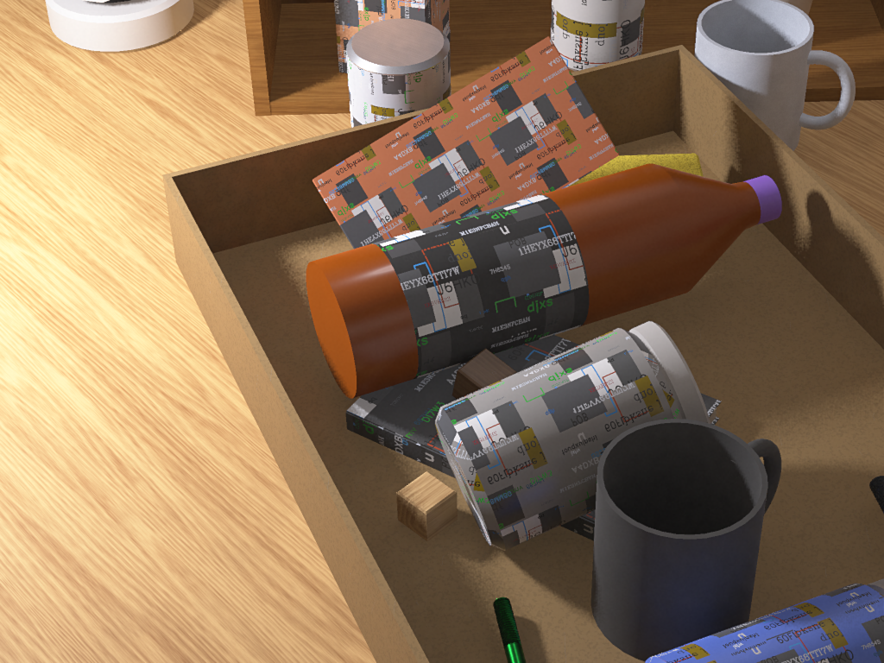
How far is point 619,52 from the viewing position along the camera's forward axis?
1.346 metres

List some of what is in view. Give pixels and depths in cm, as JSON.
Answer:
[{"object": "mug", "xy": [678, 495], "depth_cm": 95.7}, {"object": "block", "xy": [426, 506], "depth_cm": 98.2}]

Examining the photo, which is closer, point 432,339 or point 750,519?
point 750,519

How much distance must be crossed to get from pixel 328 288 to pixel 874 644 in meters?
0.381

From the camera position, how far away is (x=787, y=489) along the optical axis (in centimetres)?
102.0

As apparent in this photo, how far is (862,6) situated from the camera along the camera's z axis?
1.435 metres

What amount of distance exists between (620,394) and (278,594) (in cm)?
22.5

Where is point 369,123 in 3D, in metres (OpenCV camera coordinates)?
(-0.051, -0.146, 1.202)

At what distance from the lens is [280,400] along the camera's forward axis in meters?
0.984

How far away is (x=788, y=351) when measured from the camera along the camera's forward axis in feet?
3.660

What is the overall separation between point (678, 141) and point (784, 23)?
117mm

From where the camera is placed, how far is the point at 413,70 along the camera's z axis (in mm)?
1194

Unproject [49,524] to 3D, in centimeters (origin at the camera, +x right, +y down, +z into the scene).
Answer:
(-23.3, 11.5, 101.7)

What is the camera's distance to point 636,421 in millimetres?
937

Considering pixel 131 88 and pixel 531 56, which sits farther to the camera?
pixel 131 88

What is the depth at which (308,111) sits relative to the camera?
1349 millimetres

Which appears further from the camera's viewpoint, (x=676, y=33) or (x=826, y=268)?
(x=676, y=33)

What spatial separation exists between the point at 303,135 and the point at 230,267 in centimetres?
17.3
